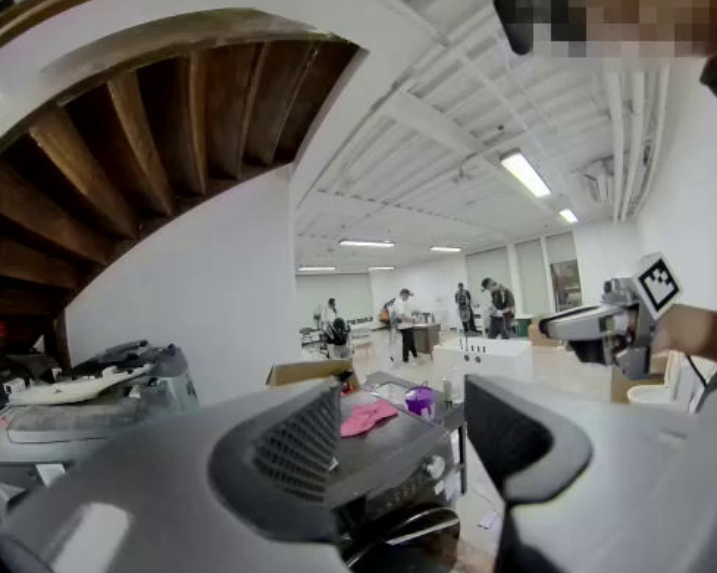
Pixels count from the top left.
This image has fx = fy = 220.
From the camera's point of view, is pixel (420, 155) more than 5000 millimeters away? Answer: Nope.
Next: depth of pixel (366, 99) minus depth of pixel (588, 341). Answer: 792 millimeters.
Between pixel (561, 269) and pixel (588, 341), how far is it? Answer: 5632 millimeters.
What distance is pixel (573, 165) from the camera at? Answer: 1615 millimeters.
